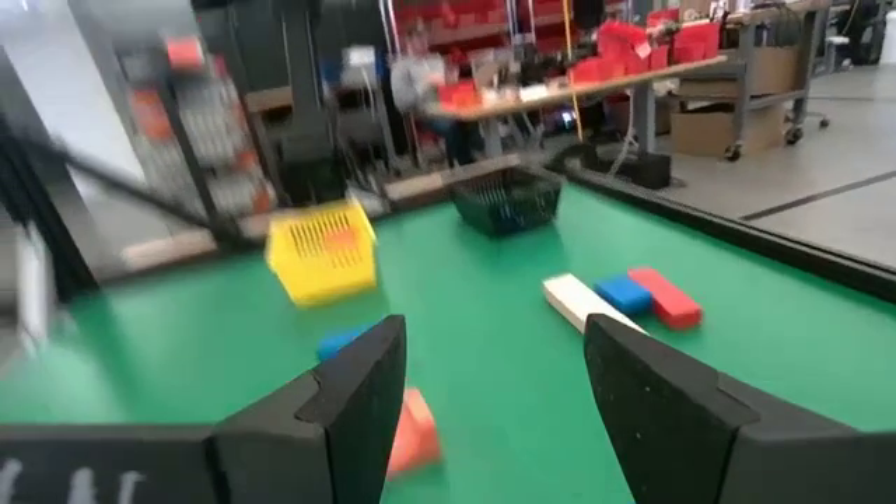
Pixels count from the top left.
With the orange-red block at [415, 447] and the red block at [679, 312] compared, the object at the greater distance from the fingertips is the red block.
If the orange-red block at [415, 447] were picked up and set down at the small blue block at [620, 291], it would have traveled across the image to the right.
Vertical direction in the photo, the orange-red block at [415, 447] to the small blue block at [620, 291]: up.
